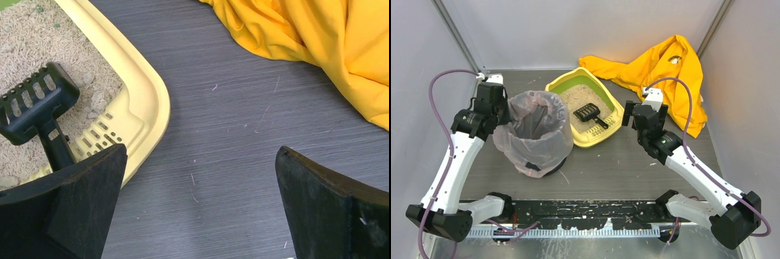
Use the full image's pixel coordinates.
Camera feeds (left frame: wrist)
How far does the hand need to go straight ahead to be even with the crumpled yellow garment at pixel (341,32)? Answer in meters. 0.184 meters.
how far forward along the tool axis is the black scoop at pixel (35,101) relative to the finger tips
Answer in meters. 0.122 meters.
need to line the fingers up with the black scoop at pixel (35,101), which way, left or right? Left.
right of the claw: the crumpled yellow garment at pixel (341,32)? Yes.
